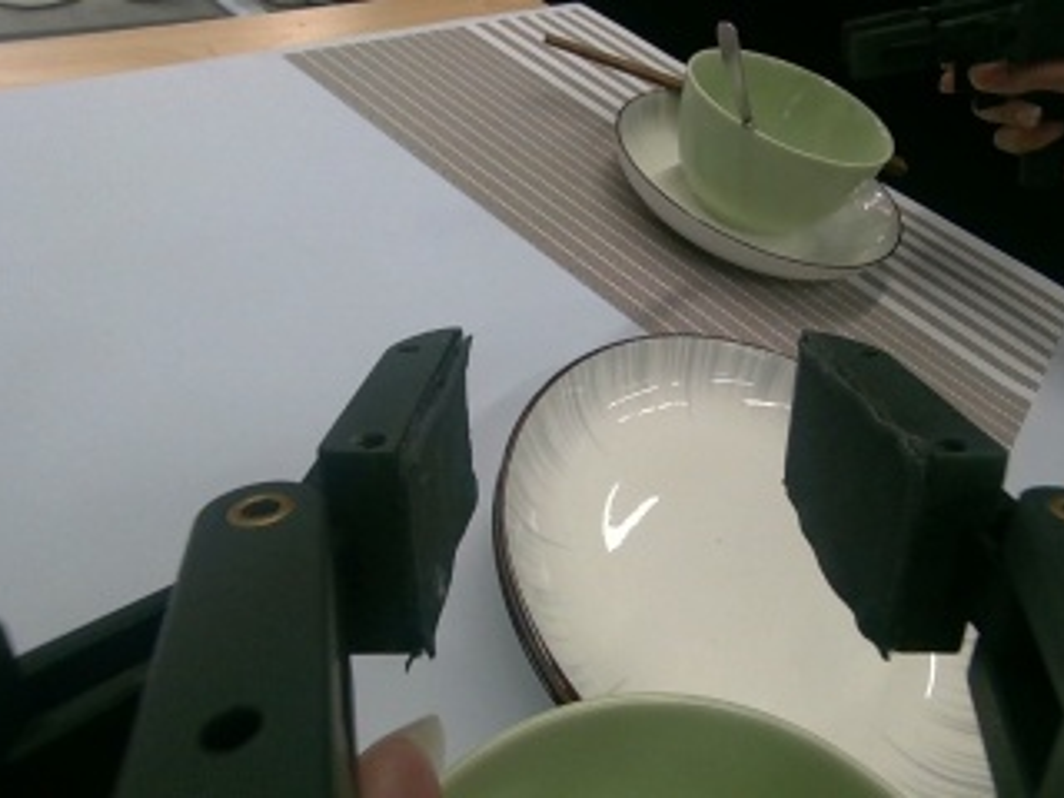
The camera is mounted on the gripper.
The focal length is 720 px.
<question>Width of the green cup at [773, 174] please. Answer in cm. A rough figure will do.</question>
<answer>12 centimetres</answer>
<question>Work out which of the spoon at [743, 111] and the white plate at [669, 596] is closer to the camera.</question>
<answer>the white plate</answer>
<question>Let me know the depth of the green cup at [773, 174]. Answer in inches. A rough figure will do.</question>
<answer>15 inches</answer>
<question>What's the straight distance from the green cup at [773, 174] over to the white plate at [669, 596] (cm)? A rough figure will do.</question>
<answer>23 centimetres</answer>
